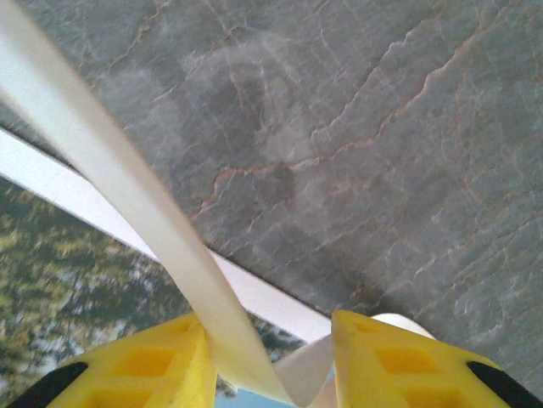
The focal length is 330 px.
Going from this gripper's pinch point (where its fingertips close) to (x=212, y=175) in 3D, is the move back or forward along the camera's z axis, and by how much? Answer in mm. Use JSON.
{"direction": "forward", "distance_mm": 50}

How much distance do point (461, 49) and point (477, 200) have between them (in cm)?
7.1

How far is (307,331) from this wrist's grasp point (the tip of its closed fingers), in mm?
82

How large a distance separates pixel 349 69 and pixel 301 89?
0.02 m

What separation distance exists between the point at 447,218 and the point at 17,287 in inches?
7.91

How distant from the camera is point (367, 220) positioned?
158mm

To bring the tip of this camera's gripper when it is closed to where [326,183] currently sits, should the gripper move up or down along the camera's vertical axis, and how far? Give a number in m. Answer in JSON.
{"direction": "up", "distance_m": 0.043}

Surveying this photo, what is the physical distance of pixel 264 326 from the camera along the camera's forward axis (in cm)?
16.4

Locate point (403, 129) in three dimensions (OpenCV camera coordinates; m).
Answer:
(0.058, -0.032, 0.150)

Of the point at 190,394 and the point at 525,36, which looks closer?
the point at 190,394

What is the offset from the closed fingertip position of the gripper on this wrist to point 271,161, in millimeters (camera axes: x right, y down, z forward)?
(-2, -52, 52)

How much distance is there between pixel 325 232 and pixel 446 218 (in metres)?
0.06

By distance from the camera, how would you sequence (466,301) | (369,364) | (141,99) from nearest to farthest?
(369,364) < (141,99) < (466,301)

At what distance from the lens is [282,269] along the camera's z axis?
0.523ft

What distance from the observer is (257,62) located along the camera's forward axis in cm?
13.3

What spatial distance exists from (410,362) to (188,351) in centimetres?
4.8

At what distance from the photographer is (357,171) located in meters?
0.15

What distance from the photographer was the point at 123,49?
0.411 feet

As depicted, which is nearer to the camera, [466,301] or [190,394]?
[190,394]

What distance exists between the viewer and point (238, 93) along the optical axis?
135mm

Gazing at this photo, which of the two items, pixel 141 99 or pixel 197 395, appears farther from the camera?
pixel 141 99

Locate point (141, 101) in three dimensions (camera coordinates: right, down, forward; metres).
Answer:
(-0.053, -0.039, 0.131)

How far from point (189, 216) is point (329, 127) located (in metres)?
0.07

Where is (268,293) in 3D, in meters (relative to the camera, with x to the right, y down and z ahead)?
(-0.003, 0.044, 0.159)

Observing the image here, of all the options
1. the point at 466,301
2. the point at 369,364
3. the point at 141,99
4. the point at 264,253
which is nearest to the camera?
the point at 369,364

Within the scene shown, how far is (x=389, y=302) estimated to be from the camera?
0.17m

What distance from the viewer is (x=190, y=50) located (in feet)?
0.42
